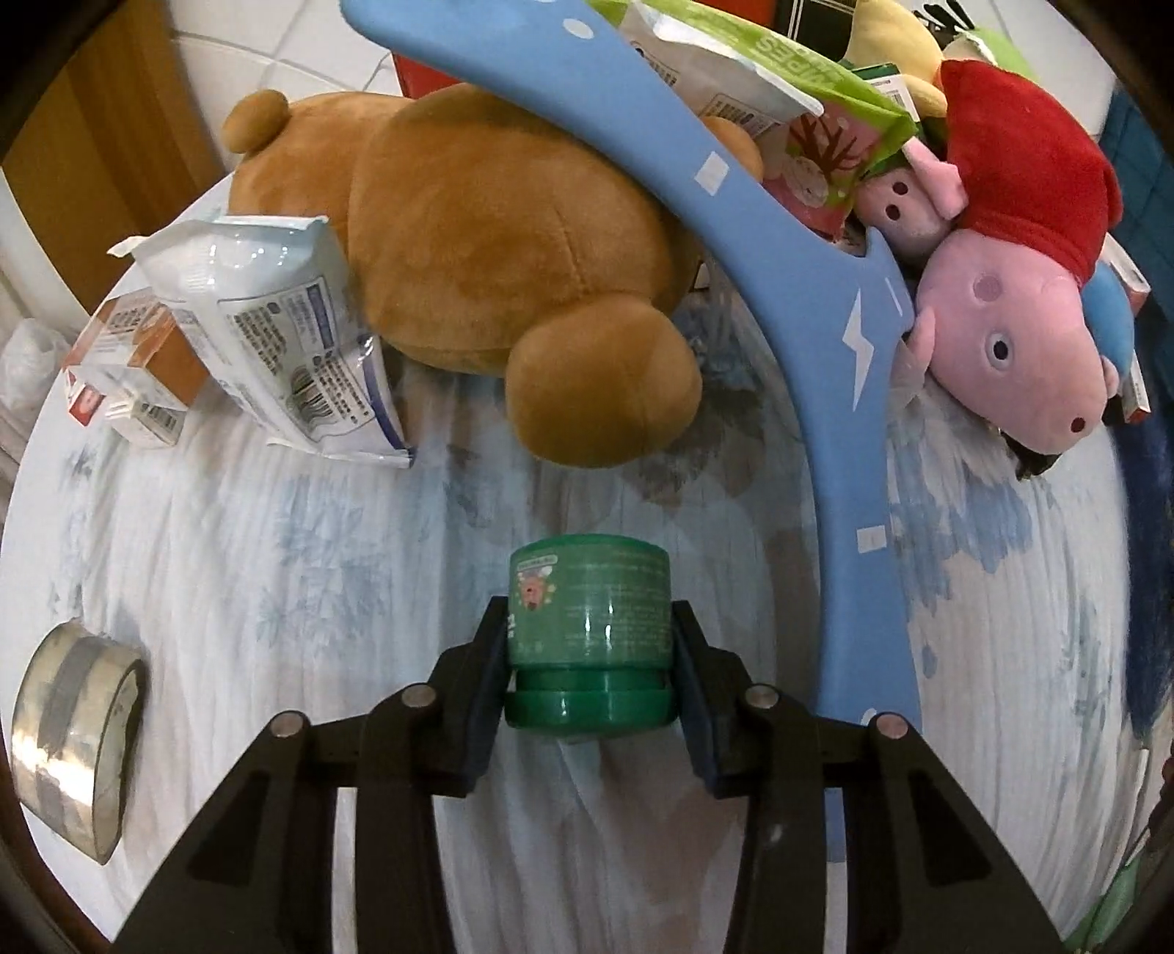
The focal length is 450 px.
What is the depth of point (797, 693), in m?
0.113
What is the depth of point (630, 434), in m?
0.091
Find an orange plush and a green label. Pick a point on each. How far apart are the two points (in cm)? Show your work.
Orange plush: at (499, 246), depth ~ 7.7 cm
Green label: at (585, 604), depth ~ 9.1 cm
Difference across the image ~ 7.2 cm
Depth difference = 9.1 - 7.7 = 1.4 cm
Straight-line distance = sqrt(difference across the image**2 + depth difference**2) = sqrt(7.2**2 + 1.4**2) = 7.3 cm
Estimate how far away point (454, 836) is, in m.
0.095
